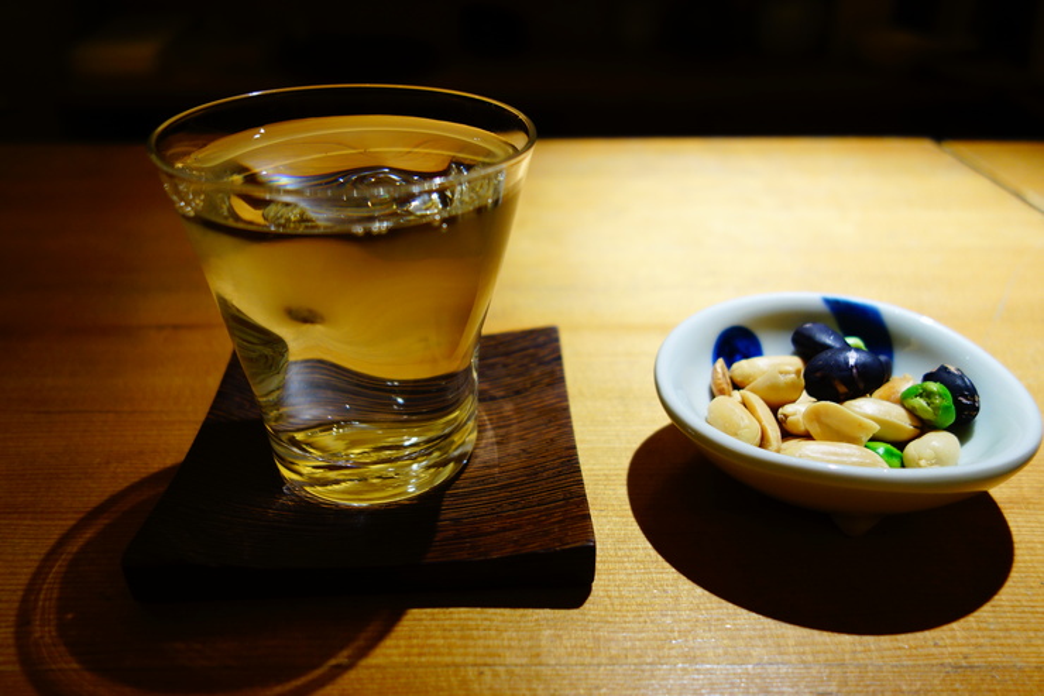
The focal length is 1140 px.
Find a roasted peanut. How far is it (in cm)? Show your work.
Position in the image: (833, 453)
Edges: (780, 446), (888, 466)
Size in pixels = √((888 − 780)² + (466 − 446)²) = 110 px
True size ≈ 2.1 cm
Depth = focal length × true size ÷ size in pixels = 1140 × 2.1 ÷ 110 = 21.8 cm
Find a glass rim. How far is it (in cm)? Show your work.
Position in the image: (357, 188)
Edges: (146, 148), (535, 137)
Size in pixels = √((535 − 146)² + (148 − 137)²) = 389 px
True size ≈ 7.0 cm
Depth = focal length × true size ÷ size in pixels = 1140 × 7.0 ÷ 389 = 20.5 cm
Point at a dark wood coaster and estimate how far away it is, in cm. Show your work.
Position in the image: (381, 544)
Edges: (127, 548), (580, 476)
Size in pixels = √((580 − 127)² + (548 − 476)²) = 459 px
True size ≈ 8.8 cm
Depth = focal length × true size ÷ size in pixels = 1140 × 8.8 ÷ 459 = 21.9 cm
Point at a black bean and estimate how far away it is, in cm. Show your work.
Position in the image: (842, 374)
Edges: (804, 379), (886, 369)
Size in pixels = √((886 − 804)² + (379 − 369)²) = 83 px
True size ≈ 1.7 cm
Depth = focal length × true size ÷ size in pixels = 1140 × 1.7 ÷ 83 = 23.3 cm
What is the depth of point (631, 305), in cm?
32.1
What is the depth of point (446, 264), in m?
0.207
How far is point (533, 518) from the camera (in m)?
0.219
